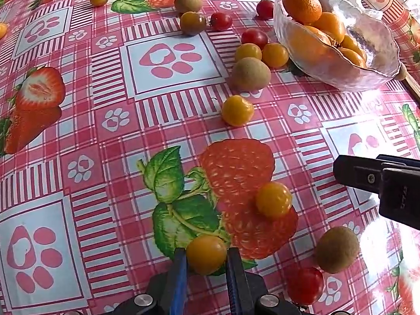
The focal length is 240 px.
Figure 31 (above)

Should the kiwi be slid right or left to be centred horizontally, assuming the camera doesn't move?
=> left
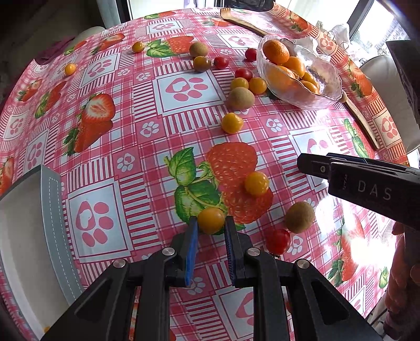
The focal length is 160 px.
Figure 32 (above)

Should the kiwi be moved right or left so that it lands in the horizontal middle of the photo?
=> left
